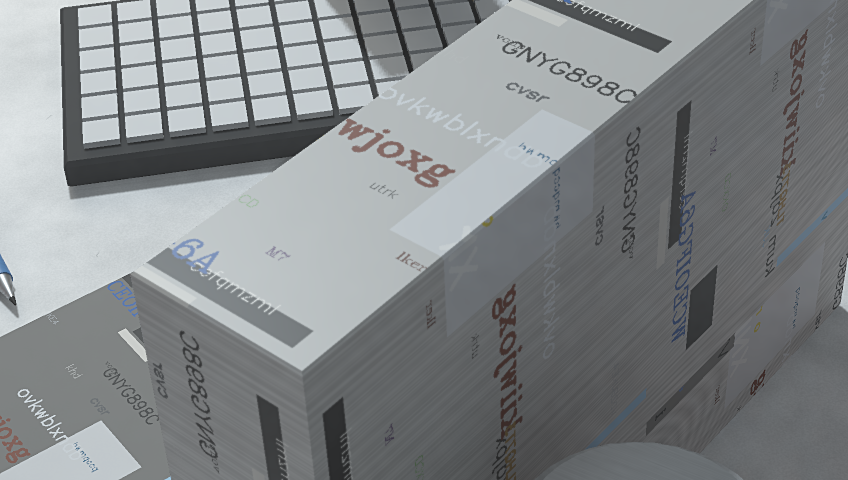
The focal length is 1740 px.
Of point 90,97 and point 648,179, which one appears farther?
point 90,97

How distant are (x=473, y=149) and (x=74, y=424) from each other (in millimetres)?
239

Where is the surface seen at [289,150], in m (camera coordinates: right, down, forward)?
(-0.060, -0.040, 0.776)

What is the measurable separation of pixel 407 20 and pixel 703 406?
28.8 cm

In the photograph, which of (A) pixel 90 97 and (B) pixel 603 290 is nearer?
(B) pixel 603 290

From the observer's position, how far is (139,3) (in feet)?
2.790

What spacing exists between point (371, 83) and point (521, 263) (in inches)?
13.50

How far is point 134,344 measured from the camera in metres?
0.666

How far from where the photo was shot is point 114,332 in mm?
672

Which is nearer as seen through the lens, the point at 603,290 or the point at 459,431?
the point at 459,431

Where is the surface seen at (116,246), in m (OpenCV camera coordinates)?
(-0.130, 0.003, 0.738)

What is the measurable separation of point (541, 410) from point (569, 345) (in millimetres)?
21

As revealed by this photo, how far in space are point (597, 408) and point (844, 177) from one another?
6.10 inches

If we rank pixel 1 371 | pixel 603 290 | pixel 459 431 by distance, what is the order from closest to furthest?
pixel 459 431, pixel 603 290, pixel 1 371

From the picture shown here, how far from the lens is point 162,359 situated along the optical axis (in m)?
0.448

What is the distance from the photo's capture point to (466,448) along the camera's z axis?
0.485 meters

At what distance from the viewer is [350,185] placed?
45.6 cm

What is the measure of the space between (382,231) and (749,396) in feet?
0.840

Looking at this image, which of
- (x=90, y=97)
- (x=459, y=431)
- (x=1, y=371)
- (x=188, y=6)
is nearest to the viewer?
(x=459, y=431)

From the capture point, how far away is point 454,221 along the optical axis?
1.455ft

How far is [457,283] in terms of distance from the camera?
444 mm

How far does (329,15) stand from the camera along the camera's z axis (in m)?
0.836

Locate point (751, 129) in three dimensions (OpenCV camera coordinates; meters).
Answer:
(0.104, -0.035, 0.552)
